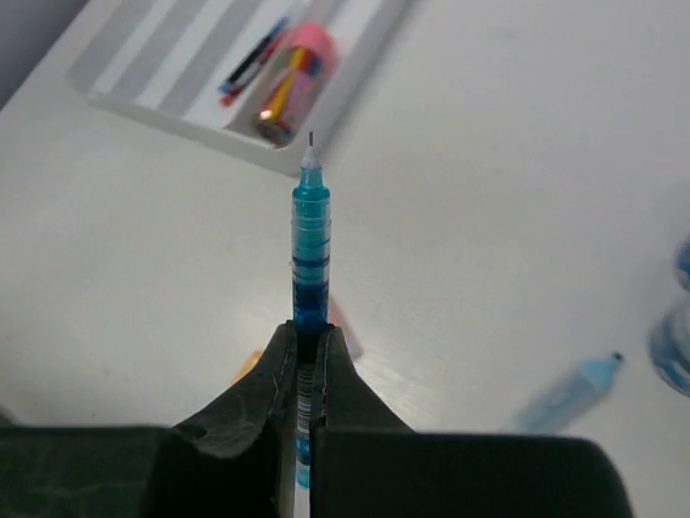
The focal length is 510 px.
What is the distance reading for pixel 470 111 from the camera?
0.48 m

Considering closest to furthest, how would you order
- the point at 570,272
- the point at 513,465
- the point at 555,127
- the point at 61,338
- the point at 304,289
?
the point at 513,465 → the point at 304,289 → the point at 570,272 → the point at 555,127 → the point at 61,338

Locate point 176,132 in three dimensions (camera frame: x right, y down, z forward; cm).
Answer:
(-18.4, -13.8, 55.8)

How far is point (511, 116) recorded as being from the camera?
1.525ft

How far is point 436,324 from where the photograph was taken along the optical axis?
1.332ft

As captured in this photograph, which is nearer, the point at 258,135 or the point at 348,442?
the point at 348,442

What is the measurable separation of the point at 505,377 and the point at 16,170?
59.9cm

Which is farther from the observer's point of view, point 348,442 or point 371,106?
point 371,106

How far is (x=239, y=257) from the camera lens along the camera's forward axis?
47.7 cm

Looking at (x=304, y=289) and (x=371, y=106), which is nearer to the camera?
(x=304, y=289)

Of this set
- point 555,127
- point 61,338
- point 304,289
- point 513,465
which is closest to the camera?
point 513,465

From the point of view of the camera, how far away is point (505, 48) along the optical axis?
496mm

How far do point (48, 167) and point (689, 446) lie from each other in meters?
0.67

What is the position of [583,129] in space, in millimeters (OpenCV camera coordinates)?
(203, -110, 442)

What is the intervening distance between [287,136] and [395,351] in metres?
0.23

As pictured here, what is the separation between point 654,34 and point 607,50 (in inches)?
1.58

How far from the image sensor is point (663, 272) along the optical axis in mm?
380

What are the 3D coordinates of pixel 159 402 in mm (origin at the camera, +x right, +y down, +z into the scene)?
(-162, 125, 439)

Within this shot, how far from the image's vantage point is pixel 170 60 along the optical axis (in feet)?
2.00

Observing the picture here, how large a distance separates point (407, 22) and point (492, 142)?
0.18 m

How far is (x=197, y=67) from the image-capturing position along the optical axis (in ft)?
1.86

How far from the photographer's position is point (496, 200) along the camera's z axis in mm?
436

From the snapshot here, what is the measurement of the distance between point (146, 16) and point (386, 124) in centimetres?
38.5
